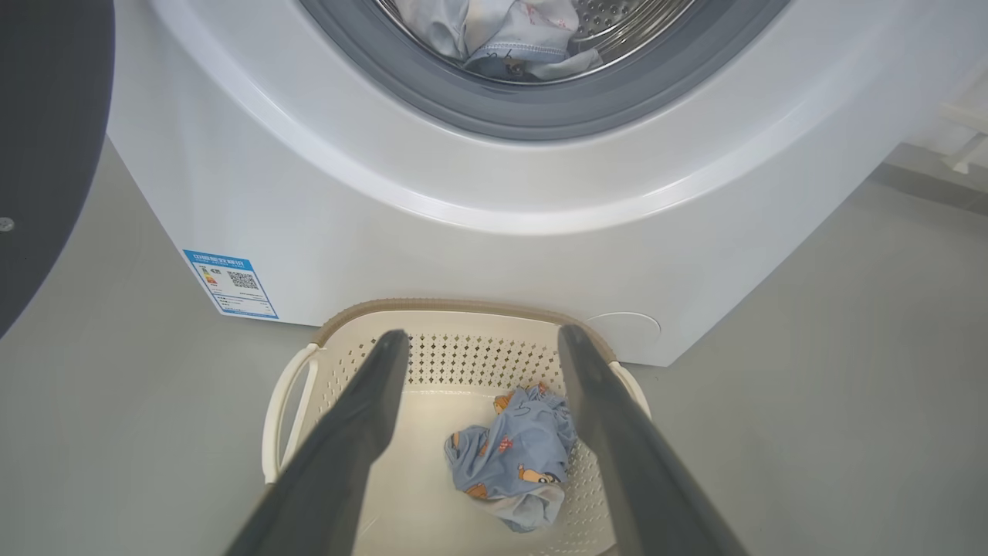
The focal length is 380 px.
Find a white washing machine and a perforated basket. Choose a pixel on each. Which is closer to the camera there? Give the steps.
White washing machine: at (358, 174), depth ≈ 29.1 cm
Perforated basket: at (485, 352), depth ≈ 41.2 cm
Compare the depths: 29.1 < 41.2
Answer: white washing machine
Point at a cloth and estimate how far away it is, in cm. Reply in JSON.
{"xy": [509, 472], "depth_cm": 33.6}
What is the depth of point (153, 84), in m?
0.23
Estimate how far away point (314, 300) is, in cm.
40.5
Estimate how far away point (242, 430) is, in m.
0.38
